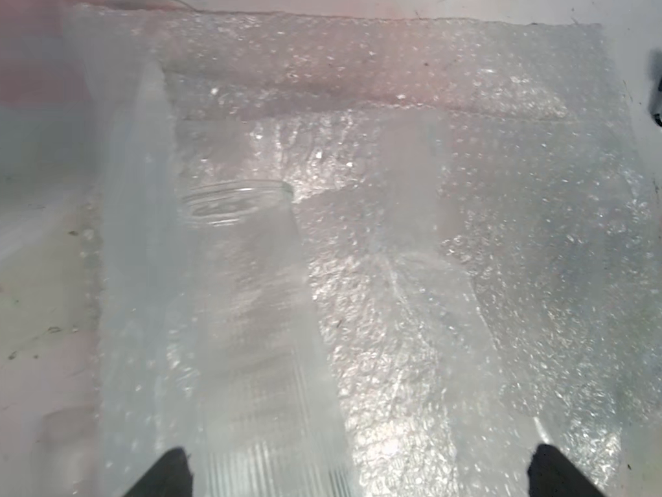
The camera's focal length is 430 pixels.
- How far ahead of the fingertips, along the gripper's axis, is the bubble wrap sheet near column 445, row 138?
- 22.9 cm
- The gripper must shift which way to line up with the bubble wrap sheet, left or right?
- right
